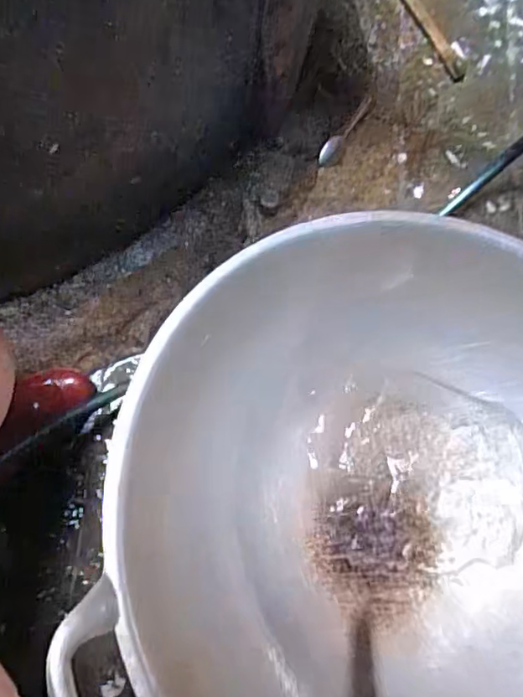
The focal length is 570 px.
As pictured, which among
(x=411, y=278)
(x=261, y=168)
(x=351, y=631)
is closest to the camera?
(x=351, y=631)

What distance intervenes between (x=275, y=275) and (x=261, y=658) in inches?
16.73

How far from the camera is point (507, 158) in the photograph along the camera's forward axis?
2.818 ft

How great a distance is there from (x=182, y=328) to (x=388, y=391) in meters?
0.338

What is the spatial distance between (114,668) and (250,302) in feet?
1.544

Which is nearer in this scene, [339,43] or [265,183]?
[265,183]

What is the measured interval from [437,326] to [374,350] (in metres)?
0.091

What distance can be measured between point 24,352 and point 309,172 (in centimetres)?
51.8

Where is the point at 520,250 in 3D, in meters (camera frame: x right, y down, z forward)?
(0.318, -0.121, 0.729)

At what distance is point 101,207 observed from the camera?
654 mm

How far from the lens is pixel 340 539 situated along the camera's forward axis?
75.7 cm

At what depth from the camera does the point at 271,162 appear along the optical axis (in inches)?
34.66

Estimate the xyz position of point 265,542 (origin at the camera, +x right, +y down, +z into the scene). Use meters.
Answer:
(0.003, 0.236, 0.704)

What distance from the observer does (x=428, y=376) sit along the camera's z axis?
0.817 meters

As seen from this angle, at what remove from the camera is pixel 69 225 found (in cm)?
63.6

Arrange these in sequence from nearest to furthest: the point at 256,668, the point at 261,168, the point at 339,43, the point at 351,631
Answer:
the point at 256,668
the point at 351,631
the point at 261,168
the point at 339,43

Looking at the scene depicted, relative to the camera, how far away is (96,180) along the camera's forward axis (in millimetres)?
607

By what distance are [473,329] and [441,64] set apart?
0.545 metres

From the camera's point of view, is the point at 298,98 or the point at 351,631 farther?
the point at 298,98

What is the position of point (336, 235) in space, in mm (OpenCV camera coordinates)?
(90, -137, 701)

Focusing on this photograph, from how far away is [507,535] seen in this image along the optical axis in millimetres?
766

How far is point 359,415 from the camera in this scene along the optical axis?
807mm

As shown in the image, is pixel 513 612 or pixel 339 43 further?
pixel 339 43
